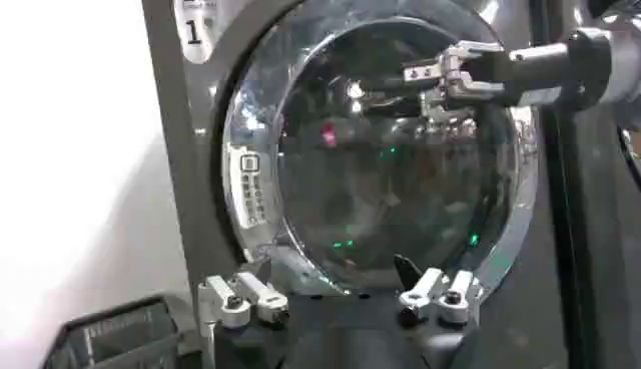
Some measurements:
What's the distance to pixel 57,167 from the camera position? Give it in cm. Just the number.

101

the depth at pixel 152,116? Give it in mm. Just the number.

1109

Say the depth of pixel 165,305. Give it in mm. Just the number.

1056

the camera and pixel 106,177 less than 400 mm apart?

no

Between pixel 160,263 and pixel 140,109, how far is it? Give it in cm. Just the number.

52

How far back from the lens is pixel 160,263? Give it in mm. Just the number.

1111

